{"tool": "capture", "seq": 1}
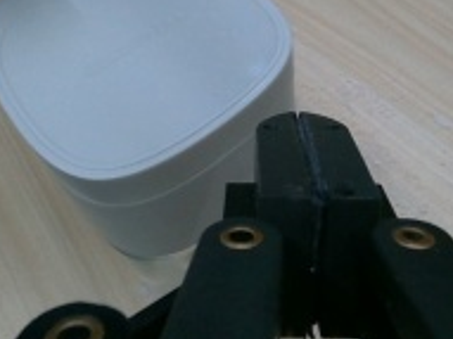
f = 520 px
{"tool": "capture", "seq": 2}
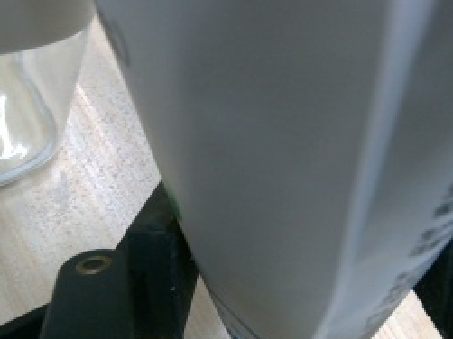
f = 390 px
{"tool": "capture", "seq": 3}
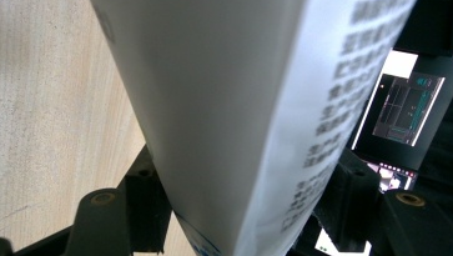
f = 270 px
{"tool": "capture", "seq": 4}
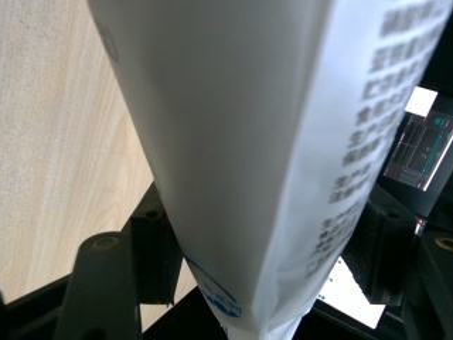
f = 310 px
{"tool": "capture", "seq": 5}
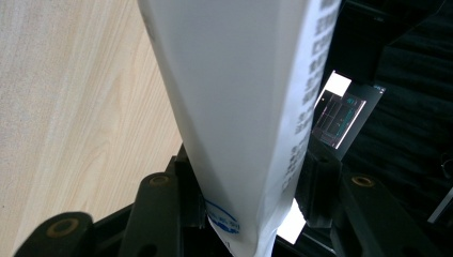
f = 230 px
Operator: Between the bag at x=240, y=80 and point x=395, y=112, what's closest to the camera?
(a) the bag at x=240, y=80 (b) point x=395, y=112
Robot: a
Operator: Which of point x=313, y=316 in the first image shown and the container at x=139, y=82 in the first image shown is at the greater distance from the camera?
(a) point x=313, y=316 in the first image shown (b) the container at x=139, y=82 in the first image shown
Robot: b
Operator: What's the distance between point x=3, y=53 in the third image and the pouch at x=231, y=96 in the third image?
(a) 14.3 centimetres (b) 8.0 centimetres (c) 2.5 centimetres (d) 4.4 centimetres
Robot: a
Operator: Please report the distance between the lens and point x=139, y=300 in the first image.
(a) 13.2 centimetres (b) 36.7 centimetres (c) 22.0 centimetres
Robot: c
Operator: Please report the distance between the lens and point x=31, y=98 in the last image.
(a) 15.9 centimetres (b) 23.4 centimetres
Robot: a
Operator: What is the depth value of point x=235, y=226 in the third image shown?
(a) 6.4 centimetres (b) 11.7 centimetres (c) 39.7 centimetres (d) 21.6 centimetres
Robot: a
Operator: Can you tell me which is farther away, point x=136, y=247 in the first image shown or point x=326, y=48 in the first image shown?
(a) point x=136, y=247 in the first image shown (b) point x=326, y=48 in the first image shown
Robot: b
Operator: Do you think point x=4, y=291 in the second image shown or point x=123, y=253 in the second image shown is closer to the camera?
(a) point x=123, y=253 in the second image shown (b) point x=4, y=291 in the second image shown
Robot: a
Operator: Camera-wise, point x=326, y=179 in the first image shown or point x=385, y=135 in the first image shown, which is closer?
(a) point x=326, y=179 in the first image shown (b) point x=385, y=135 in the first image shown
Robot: a
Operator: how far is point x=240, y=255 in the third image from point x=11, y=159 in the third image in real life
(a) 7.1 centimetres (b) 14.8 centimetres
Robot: b
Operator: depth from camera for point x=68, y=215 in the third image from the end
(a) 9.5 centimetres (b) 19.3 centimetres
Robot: b
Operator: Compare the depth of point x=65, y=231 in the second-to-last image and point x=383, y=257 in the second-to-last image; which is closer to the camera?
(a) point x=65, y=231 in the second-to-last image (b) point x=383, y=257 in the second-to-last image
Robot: b
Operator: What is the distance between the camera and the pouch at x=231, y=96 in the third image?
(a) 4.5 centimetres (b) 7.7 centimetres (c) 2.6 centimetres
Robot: a
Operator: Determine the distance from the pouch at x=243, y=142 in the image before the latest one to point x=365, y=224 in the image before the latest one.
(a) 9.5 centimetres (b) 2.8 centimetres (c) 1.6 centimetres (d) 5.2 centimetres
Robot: d
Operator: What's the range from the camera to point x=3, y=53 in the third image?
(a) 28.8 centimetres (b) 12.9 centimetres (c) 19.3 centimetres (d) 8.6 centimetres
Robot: b
